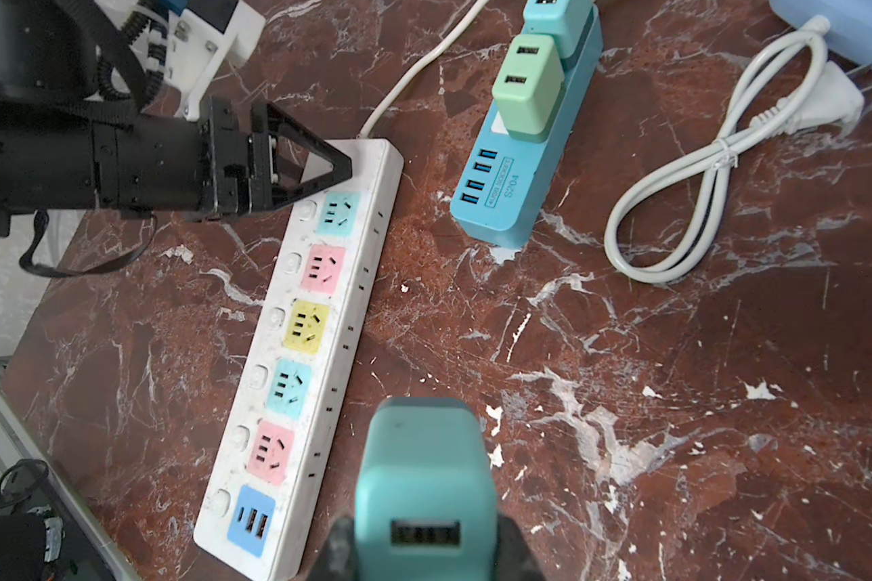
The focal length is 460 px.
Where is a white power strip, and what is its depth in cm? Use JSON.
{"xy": [265, 482], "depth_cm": 31.4}
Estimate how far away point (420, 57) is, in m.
0.404
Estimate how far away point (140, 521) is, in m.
0.396
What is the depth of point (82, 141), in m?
0.252
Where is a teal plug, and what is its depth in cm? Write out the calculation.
Pixel: (428, 496)
Opposite edges: (354, 538), (496, 539)
Size in the image = √((496 - 354)² + (539 - 538)²) = 142 px
Actual size ≈ 2.5 cm
Distance = focal length × actual size / size in the image = 460 × 2.5 / 142 = 8.1 cm
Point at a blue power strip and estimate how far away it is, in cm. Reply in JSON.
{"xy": [504, 183], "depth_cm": 29.6}
